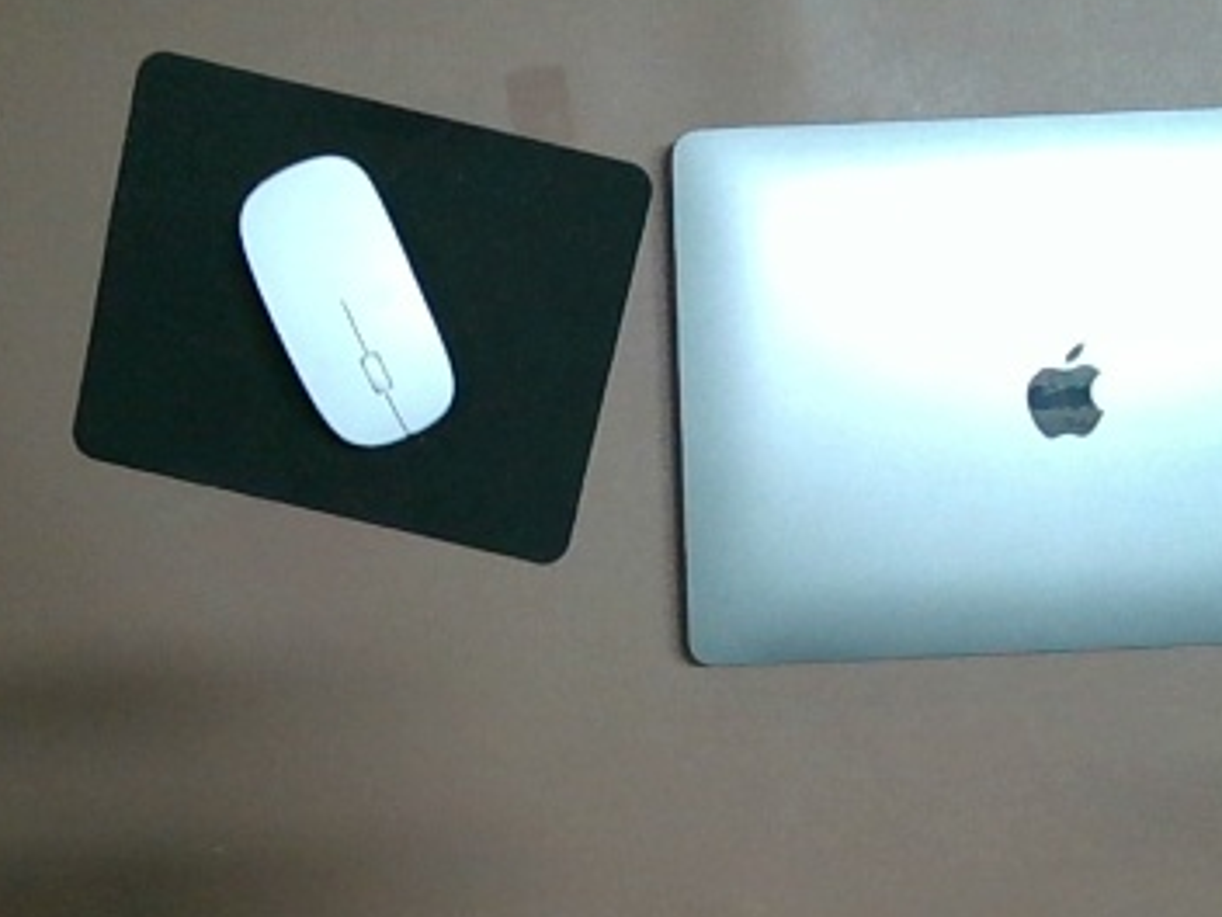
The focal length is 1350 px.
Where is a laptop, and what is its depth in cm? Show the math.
Pixel: (1074, 383)
Endpoints: (1058, 119), (1080, 646)
Size in the image = √((1080 − 1058)² + (646 − 119)²) = 527 px
Real size ≈ 20.9 cm
Distance from the camera = focal length × real size / size in the image = 1350 × 20.9 / 527 = 53.5 cm
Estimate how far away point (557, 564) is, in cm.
55.4
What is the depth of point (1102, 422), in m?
0.537
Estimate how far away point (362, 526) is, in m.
0.552
